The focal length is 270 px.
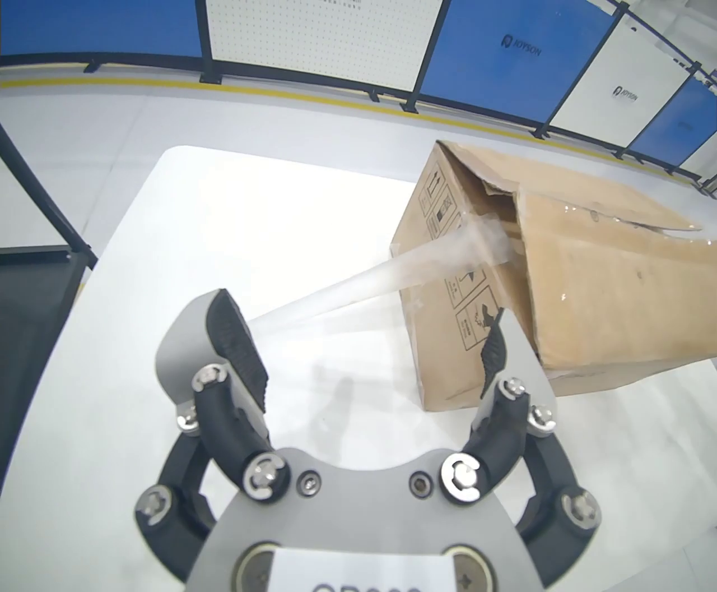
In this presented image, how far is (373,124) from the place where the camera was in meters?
1.853

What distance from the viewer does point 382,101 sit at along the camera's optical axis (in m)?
2.088

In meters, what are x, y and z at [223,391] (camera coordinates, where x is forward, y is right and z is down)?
(0.069, -0.037, 0.025)

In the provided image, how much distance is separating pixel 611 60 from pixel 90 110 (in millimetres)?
3789

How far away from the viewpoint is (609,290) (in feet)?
0.626

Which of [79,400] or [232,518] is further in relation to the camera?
[79,400]

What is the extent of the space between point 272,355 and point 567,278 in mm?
267

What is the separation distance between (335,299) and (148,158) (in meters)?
1.501

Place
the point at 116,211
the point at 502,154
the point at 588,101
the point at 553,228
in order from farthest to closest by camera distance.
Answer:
the point at 588,101 > the point at 116,211 > the point at 502,154 > the point at 553,228

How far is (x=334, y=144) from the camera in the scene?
160.2 cm

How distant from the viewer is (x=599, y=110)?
2.464 metres

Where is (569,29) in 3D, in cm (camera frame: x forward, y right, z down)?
(179.9, 155.2, -203.5)

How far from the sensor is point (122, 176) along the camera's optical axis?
1088 millimetres

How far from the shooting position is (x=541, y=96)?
89.20 inches

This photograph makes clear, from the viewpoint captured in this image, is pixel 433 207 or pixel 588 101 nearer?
pixel 433 207

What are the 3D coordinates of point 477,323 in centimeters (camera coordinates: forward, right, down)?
(20.2, 8.5, 2.0)

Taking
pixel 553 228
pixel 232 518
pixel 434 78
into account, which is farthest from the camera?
pixel 434 78

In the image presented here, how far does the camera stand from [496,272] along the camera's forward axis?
0.187 metres

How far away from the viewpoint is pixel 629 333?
18.1 centimetres

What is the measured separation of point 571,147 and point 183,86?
3.518m

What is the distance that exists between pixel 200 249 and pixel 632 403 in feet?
2.050

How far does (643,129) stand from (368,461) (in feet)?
14.852

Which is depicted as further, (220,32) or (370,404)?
(220,32)
